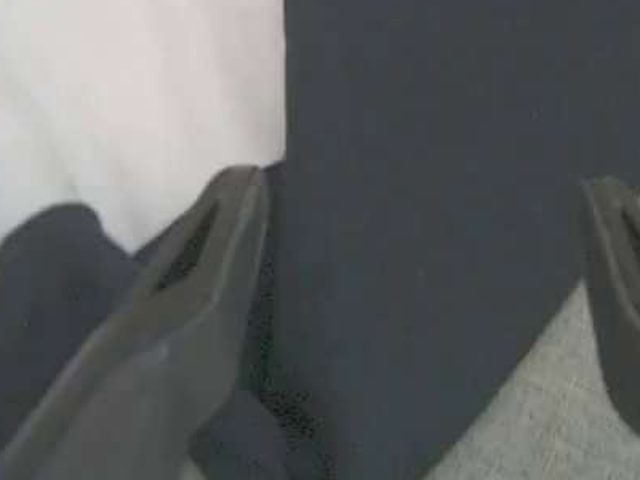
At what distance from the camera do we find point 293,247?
158 mm

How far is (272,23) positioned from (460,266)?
0.078m

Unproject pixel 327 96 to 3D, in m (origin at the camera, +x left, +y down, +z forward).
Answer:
(-0.001, -0.031, 0.170)

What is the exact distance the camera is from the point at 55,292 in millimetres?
159

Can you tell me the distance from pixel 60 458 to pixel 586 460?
105mm

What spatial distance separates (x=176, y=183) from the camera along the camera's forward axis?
0.577 feet

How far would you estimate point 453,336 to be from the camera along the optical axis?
154mm

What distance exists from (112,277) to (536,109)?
0.097m

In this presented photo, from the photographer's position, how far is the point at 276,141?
178 millimetres

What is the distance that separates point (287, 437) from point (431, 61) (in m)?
0.086

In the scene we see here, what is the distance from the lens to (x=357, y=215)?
16.2 cm

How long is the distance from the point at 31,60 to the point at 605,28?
140 millimetres

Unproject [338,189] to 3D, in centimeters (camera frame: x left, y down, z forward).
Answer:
(-0.4, -1.0, 16.3)

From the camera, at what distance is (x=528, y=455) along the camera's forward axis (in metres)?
0.150

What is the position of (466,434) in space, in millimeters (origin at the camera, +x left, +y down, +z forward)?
(-27, 35, 150)

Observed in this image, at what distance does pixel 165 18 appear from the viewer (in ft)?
0.639

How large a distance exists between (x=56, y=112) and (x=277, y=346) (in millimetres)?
80

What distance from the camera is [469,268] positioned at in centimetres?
15.9
